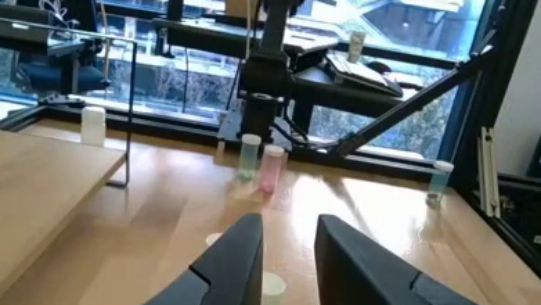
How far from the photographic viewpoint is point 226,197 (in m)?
0.586

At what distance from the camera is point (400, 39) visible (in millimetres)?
2954

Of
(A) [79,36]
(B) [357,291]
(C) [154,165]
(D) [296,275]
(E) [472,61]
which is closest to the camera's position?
(B) [357,291]

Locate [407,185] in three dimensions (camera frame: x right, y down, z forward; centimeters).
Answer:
(23.0, 5.5, 76.6)

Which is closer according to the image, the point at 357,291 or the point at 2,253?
the point at 357,291

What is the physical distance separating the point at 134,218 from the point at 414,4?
9.188 ft

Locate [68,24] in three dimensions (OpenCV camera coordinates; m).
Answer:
(-1.049, -0.663, 2.268)

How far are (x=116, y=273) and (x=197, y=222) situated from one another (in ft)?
0.425

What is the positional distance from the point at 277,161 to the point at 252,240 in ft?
1.728

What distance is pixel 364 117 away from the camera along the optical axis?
125.5 centimetres

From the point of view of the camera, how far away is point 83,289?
1.200 ft

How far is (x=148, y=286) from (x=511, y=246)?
48.9cm

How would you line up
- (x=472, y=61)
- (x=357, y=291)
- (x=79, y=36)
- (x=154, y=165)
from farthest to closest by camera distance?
(x=79, y=36)
(x=472, y=61)
(x=154, y=165)
(x=357, y=291)

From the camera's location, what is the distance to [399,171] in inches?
31.08

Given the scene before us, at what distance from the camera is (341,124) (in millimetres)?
1242

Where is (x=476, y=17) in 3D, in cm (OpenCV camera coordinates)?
(131.8, -86.7, 293.2)

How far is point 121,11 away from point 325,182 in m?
2.836

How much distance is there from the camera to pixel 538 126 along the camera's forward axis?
3364mm

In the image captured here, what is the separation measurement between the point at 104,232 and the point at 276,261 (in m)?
0.179

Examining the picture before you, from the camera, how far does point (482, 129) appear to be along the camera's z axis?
2.473ft

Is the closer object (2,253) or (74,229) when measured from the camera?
(2,253)

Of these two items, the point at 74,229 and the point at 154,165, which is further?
the point at 154,165

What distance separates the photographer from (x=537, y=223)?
0.806 m
